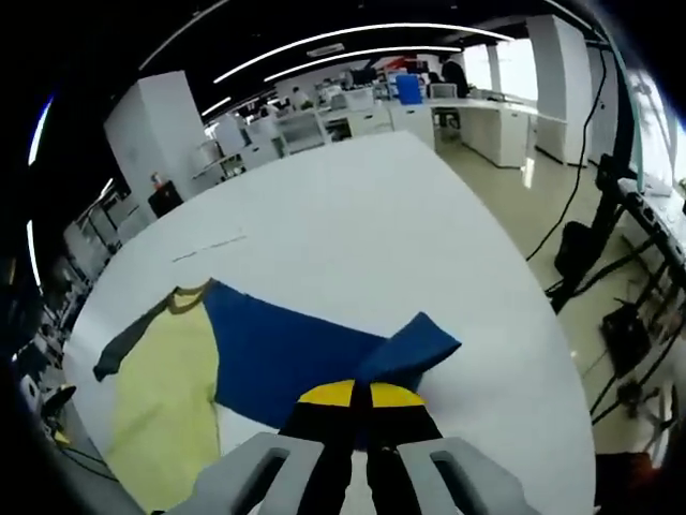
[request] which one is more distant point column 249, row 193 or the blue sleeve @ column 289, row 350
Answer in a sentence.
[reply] Comparing the blue sleeve @ column 289, row 350 and point column 249, row 193, the more distant object is point column 249, row 193.
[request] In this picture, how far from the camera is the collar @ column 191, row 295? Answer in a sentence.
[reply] The scene depth at the collar @ column 191, row 295 is 34.3 centimeters.
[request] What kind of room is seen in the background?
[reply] An office or lab-like workspace
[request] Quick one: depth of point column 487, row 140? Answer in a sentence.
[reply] The depth of point column 487, row 140 is 207.1 centimeters.
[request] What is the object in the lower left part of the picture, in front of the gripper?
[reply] It is a long-sleeved shirt with differently coloured parts.
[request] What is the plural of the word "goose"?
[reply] The plural of "goose" is "geese".
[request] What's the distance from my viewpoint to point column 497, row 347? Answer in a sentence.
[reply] In this image, the depth of point column 497, row 347 is roughly 18.0 centimeters.
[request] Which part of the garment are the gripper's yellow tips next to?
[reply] The yellow tips are next to the blue sleeve.
